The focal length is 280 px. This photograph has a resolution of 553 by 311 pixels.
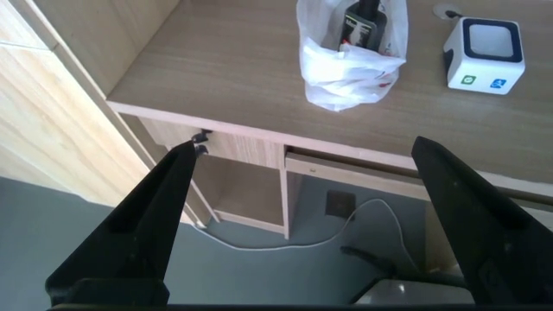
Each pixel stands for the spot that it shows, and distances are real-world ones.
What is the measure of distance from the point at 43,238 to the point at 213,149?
94.3 cm

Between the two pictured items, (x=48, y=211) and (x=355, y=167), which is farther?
(x=48, y=211)

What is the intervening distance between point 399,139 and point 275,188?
1.935 ft

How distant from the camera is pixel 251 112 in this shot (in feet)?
1.453

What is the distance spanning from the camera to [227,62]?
496 mm

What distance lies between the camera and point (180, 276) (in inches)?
36.45

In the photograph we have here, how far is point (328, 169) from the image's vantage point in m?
0.494

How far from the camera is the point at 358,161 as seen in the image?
1.603 ft

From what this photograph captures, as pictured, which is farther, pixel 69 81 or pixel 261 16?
pixel 261 16

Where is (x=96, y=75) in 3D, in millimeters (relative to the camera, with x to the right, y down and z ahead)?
(-274, -128, 430)

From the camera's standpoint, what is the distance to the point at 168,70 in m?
0.493

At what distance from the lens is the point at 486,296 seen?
0.085 metres

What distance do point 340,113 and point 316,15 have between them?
0.170m

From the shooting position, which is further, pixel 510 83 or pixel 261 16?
pixel 261 16

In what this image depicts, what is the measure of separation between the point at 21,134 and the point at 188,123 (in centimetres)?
46.3

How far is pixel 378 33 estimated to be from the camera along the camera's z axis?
41.0cm

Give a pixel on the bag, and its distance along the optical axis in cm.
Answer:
(351, 52), 36.9 cm

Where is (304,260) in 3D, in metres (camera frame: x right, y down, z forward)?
(0.092, 0.331, 0.929)
